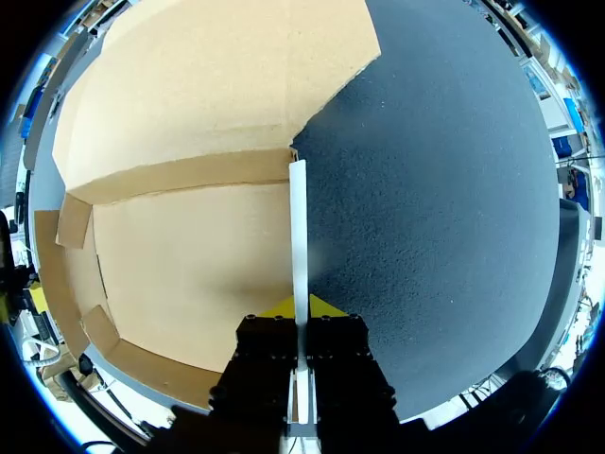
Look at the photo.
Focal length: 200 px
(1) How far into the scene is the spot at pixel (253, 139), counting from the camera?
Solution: 10 cm
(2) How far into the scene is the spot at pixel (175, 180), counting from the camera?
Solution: 10 cm
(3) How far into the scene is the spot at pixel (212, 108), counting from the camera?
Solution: 10 cm
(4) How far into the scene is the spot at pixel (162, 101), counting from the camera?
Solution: 10 cm
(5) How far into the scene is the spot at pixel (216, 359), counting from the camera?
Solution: 11 cm
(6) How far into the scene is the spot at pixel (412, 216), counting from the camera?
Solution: 10 cm
